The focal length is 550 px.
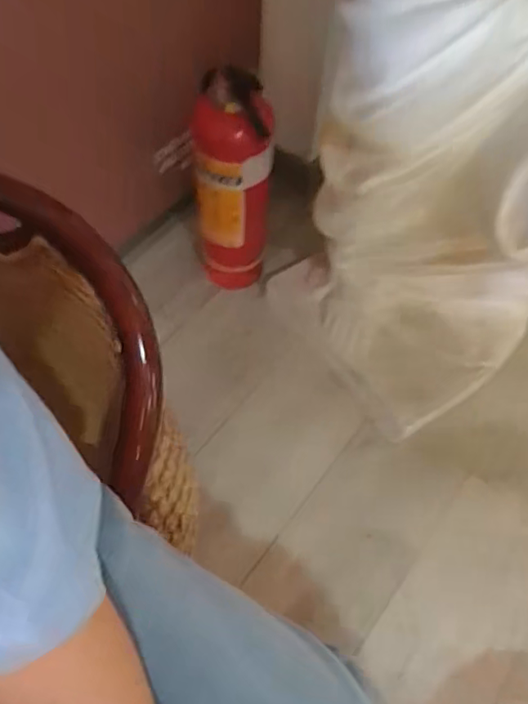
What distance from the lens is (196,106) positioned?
823mm

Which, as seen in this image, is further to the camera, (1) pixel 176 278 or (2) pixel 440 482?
(1) pixel 176 278

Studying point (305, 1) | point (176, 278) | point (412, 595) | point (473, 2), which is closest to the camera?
point (473, 2)

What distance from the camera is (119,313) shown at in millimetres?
472

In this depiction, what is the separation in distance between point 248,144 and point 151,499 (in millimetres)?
518

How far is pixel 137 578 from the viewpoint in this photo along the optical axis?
1.340 feet

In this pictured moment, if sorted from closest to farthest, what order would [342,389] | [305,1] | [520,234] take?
[305,1], [520,234], [342,389]

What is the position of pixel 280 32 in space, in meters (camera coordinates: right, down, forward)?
(0.021, -0.403, 0.693)

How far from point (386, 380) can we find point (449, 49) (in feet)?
1.892

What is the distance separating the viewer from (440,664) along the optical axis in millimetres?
833

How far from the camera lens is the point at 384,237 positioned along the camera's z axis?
33.49 inches

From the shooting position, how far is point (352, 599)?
0.874m

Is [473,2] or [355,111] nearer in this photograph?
[473,2]

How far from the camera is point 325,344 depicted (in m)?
1.007

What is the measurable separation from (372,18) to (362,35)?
0.038 metres

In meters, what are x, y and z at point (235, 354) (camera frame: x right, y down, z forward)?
(-0.055, 0.006, 1.073)

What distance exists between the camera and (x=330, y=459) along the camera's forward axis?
0.986 meters

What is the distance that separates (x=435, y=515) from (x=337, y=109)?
65.9cm

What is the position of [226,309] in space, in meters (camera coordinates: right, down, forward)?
(-0.073, -0.083, 1.084)

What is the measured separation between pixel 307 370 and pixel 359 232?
292 mm

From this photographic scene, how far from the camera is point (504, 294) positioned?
931mm

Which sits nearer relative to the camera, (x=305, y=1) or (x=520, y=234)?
(x=305, y=1)

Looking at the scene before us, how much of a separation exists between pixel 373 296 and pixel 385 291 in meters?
0.028
